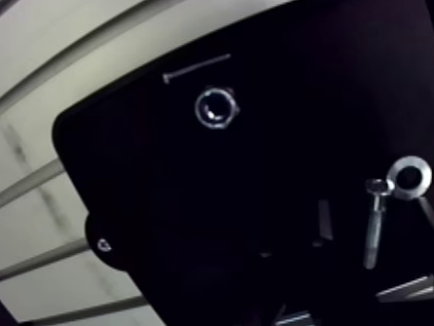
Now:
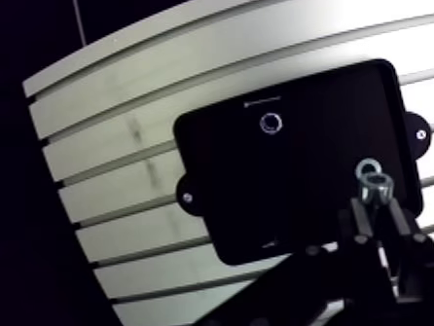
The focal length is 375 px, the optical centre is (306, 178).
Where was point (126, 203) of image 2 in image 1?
[32, 252]
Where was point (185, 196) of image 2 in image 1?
[100, 242]
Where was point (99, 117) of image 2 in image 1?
out of view
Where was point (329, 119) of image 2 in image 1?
[330, 88]
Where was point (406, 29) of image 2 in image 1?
out of view
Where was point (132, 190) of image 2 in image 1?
[35, 232]
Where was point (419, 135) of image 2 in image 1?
out of view
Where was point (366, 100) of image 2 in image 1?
[400, 47]
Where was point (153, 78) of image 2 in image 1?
[23, 56]
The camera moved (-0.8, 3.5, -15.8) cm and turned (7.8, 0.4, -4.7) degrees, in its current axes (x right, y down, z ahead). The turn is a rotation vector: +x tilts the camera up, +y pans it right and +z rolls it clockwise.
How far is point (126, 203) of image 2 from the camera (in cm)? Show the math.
In image 1: (32, 252)
Lens distortion: too large to triangulate
Depth: about 34.8 cm
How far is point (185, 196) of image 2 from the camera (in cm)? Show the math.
In image 1: (100, 242)
Lens distortion: too large to triangulate
Depth: about 33.5 cm
